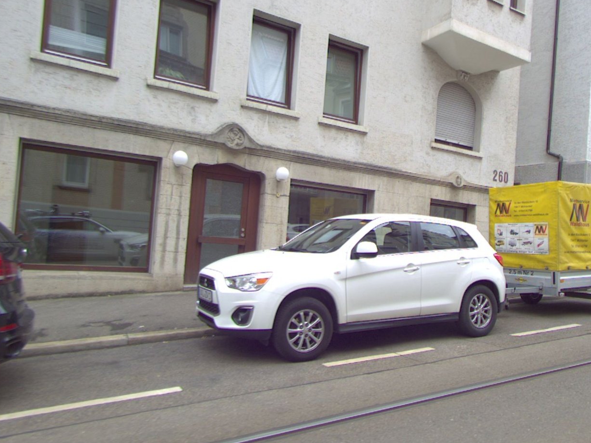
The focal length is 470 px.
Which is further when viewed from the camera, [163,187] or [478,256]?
[163,187]

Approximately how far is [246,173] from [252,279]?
182 inches

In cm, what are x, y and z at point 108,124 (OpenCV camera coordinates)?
(-302, -151, 779)

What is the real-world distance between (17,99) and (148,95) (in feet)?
6.19

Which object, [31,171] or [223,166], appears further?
[31,171]

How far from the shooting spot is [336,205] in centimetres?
1183

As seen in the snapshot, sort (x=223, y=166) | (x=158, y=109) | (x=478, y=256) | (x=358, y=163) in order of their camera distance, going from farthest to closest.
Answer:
(x=358, y=163), (x=223, y=166), (x=158, y=109), (x=478, y=256)

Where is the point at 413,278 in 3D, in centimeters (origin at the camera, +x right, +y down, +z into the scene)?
(144, 67, 574)

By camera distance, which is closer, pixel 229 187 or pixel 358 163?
pixel 358 163

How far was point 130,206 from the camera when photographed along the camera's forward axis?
12.4 metres

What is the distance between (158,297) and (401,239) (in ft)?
13.3

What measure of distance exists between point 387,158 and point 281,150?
8.74ft

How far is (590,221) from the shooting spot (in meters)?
7.83

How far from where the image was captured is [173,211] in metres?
8.28

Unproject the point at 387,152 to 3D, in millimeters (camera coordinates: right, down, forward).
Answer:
(2061, -1487, 10515)

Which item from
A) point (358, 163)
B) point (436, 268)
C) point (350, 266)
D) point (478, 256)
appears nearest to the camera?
point (350, 266)

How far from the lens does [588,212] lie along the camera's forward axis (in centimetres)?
777

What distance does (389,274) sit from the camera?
5.56 meters

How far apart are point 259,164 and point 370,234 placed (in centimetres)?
406

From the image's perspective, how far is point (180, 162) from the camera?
838 centimetres

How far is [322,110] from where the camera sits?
33.1ft

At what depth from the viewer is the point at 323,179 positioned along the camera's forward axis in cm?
972

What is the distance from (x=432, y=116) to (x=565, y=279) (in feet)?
16.9
